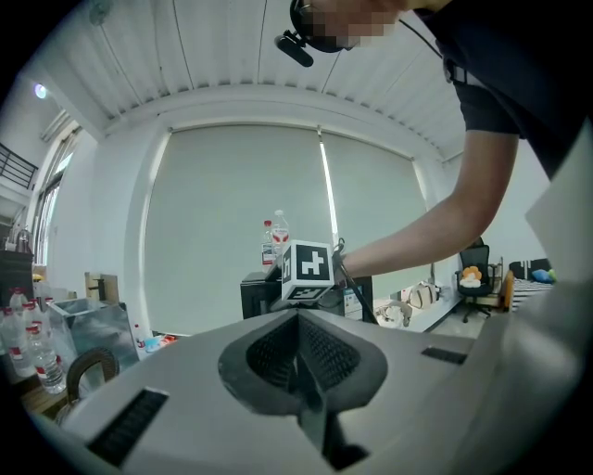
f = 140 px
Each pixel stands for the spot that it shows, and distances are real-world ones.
The point at [344, 179] and the point at [377, 207] sit about 0.5 metres from each other.
The point at [326, 275] and the point at [420, 192] sit about 2.5 metres from each other.
The point at [353, 241] and the point at [397, 126] sit about 1.9 metres from each other.
Of the two, the point at [238, 168] and the point at [344, 179], the one nearest the camera is the point at [238, 168].
The point at [397, 126] has a depth from the camera of 1.4 metres.
The camera is separated from the point at [420, 192] by 1.7 metres.
Out of the point at [326, 275] and the point at [353, 241], the one further from the camera is the point at [353, 241].
